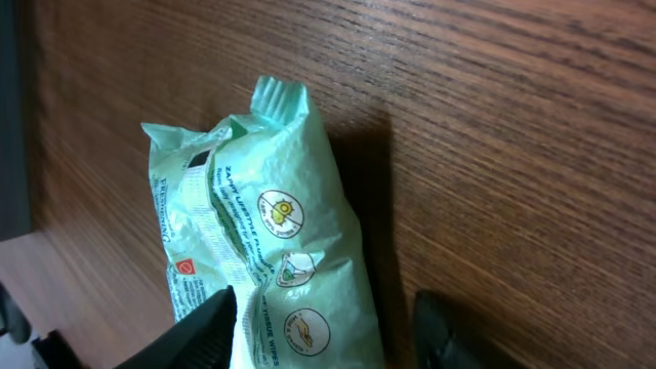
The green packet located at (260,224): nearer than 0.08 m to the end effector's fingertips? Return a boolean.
true
